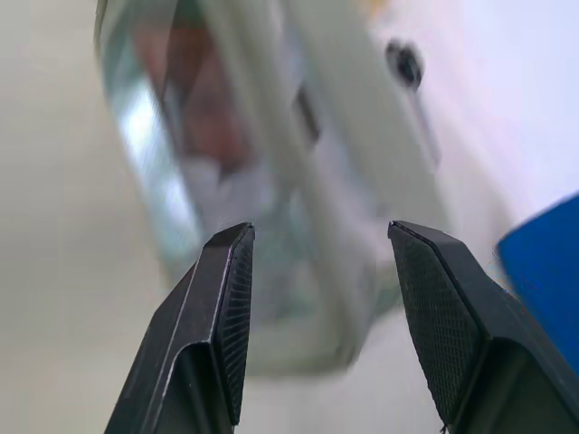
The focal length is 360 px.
### Tell me the distance between the camera and the spot at (248, 331).
Maybe 84 millimeters.

### Tell which is farther away: the spot at (403, 266) or the spot at (223, 400).
That would be the spot at (403, 266).

### The spot at (438, 241) — depth?
About 76 millimeters from the camera.

### Along the viewing direction, how far away is the spot at (202, 298)?
Roughly 65 millimeters.

### depth from camera for the spot at (193, 282)
That's 68 millimeters.

